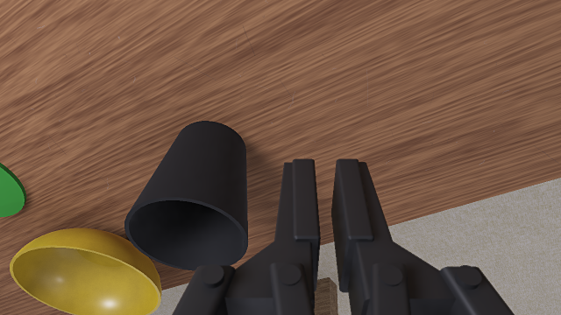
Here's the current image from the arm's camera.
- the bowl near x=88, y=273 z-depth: 49cm
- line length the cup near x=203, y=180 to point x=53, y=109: 16cm
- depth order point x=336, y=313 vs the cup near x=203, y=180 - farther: point x=336, y=313
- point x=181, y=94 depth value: 31cm
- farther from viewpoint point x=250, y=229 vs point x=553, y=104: point x=250, y=229
